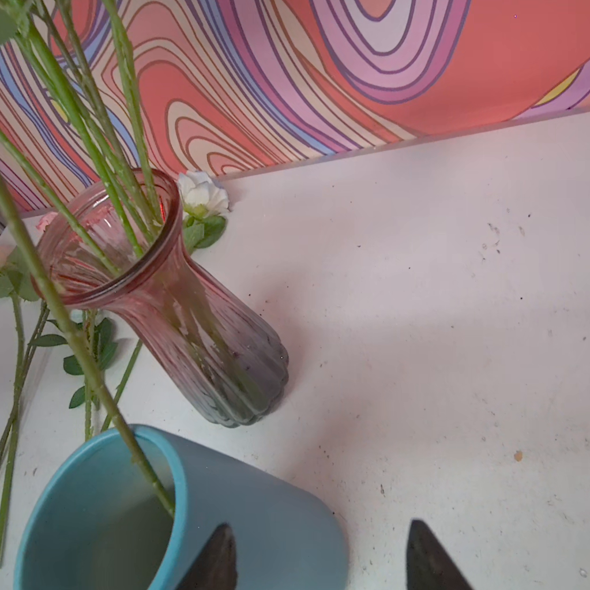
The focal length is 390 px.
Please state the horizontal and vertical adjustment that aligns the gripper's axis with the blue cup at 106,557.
Left 9.6 cm; down 8.0 cm

